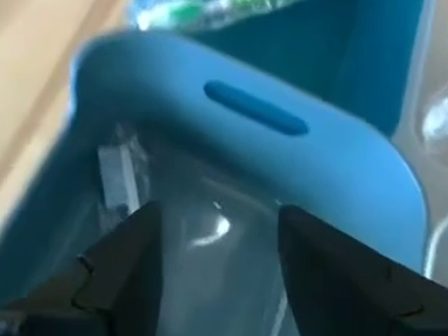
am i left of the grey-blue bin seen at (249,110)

yes

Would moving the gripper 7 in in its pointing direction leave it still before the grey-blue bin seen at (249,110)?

no

